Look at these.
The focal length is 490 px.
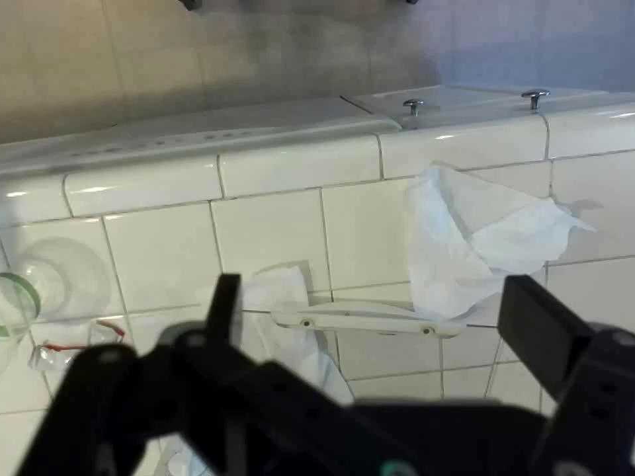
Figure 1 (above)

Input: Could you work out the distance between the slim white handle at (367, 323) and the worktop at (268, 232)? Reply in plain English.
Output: About 136 mm.
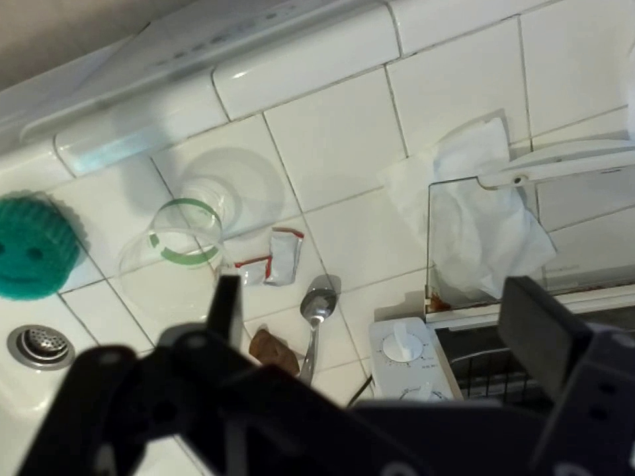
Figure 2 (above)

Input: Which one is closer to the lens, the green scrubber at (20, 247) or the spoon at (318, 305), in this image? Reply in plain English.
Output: The closer one is the green scrubber.
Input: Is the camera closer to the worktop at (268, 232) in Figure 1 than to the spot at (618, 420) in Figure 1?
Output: no
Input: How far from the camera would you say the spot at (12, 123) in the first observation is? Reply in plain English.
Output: Somewhere near 1359 mm.
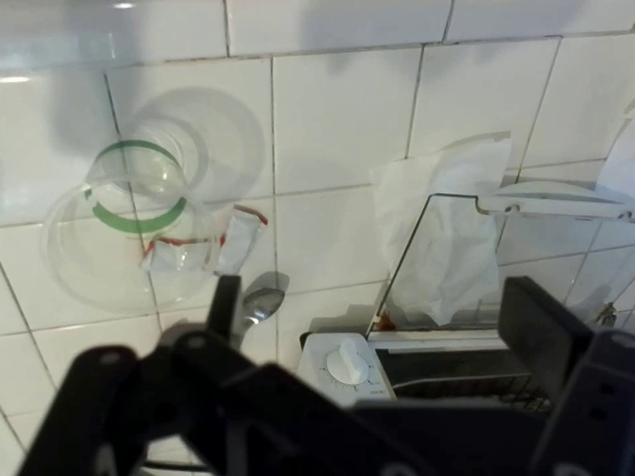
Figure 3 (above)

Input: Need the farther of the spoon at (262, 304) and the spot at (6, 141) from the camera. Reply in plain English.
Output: The spoon at (262, 304) is farther.
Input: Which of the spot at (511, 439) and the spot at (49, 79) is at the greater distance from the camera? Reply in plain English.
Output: The spot at (49, 79) sits farther back.
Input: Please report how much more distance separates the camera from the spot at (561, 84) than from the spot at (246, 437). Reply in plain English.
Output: Depth difference is 311 mm.
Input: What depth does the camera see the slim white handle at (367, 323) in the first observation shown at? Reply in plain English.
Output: I'd say 492 mm.
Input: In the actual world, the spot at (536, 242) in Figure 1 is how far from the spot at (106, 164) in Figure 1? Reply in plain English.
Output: ~431 mm
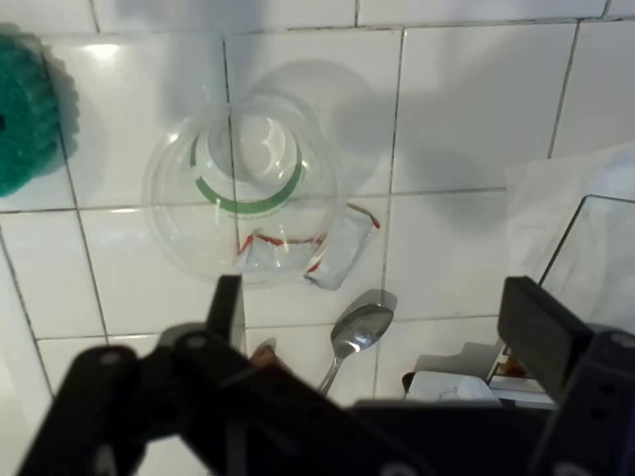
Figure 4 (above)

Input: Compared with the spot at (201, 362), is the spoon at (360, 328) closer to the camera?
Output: no
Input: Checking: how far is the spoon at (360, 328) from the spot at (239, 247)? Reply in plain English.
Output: Roughly 112 mm in a straight line.
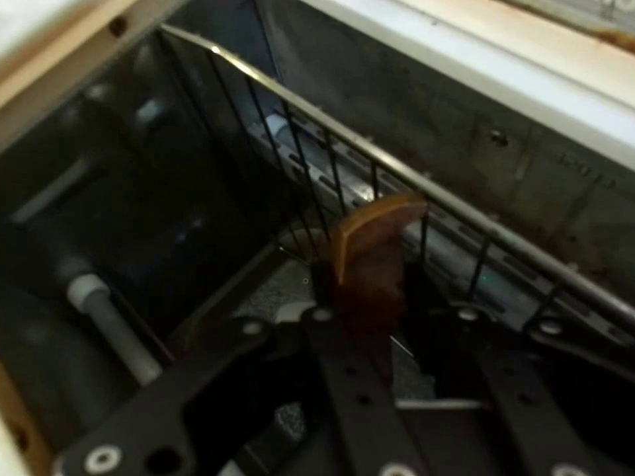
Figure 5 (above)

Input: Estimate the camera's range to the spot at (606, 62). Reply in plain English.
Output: About 121 mm from the camera.
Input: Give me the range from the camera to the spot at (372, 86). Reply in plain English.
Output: The depth is 210 mm.
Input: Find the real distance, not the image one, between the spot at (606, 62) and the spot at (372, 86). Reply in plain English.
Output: Somewhere around 103 mm.
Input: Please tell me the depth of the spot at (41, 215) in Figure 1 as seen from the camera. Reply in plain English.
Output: Depth: 474 mm.
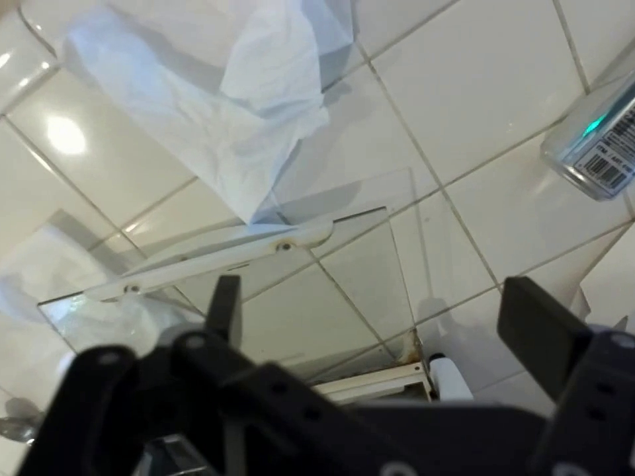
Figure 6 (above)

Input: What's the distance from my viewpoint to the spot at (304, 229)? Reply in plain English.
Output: 387 mm, roughly.
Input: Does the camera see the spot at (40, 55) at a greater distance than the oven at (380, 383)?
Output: no
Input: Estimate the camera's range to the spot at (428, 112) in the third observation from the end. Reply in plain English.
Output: That's 331 mm.
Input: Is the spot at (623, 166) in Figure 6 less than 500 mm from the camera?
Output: yes
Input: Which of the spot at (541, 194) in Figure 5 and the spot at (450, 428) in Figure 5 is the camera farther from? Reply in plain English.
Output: That's the spot at (541, 194) in Figure 5.
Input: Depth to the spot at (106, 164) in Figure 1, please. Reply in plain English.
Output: Its depth is about 481 mm.
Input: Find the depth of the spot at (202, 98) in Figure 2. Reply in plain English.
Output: About 412 mm.
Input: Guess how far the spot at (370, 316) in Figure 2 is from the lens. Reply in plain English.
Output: 569 mm or so.
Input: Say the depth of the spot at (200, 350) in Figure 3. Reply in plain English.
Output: 110 mm or so.
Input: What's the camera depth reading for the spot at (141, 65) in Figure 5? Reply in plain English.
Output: 201 mm or so.
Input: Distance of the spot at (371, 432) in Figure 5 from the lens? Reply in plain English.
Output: Estimated at 78 mm.
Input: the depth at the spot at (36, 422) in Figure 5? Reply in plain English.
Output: It's 122 mm away.
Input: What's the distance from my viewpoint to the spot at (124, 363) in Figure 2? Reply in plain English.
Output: About 102 mm.
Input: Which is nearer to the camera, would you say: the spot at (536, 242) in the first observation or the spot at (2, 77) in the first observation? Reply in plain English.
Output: The spot at (536, 242) in the first observation is nearer.
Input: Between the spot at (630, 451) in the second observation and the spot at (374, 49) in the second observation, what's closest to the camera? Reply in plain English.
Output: It looks like the spot at (630, 451) in the second observation is nearer.
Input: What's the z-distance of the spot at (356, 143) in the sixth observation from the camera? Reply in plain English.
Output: I'd estimate 355 mm.
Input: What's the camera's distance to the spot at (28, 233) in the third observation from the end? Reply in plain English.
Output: Around 335 mm.
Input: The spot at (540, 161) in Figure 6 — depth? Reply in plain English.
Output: Estimated at 377 mm.
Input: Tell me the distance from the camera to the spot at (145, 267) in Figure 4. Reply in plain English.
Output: It's 357 mm away.
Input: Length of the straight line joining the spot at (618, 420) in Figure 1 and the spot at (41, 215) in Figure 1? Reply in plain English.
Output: About 513 mm, straight-line.
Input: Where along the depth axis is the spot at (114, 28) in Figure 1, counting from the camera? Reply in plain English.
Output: It's 1291 mm away.
